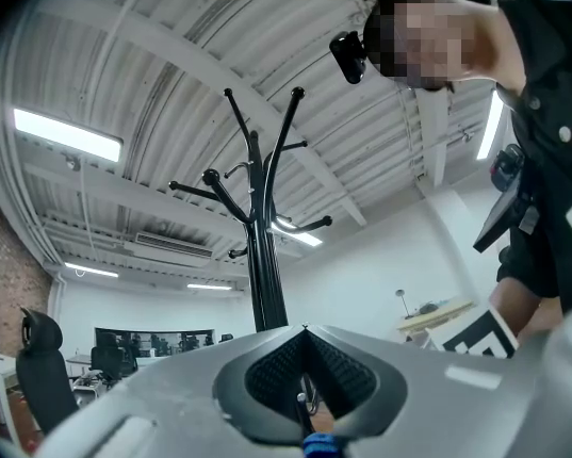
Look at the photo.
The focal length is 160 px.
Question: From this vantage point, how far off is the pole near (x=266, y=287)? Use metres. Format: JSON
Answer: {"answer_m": 0.214}

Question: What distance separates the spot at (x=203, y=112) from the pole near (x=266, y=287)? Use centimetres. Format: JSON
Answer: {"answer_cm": 183.9}

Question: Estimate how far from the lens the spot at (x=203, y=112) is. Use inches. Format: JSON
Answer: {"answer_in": 52.8}

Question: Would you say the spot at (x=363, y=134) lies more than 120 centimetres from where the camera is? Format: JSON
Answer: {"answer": true}

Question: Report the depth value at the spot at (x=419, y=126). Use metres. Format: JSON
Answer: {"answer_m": 1.635}

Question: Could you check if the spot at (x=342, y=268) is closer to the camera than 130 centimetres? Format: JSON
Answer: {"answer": false}

